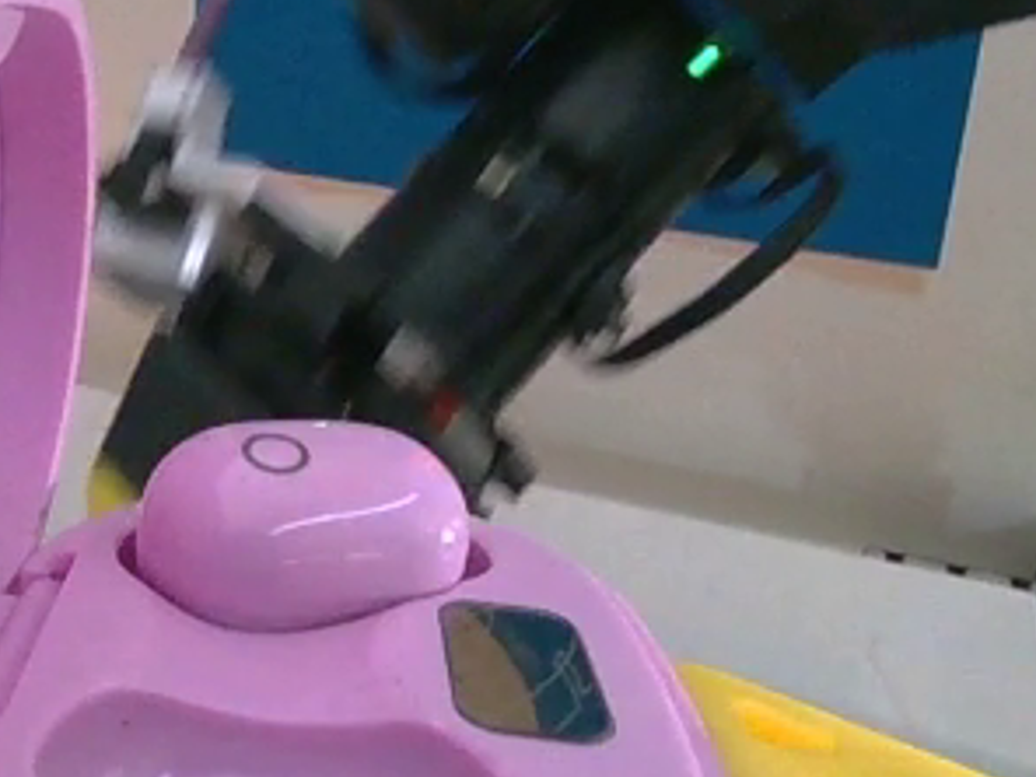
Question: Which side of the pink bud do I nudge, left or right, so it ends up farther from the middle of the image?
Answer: right

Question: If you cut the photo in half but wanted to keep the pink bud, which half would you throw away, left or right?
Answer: right

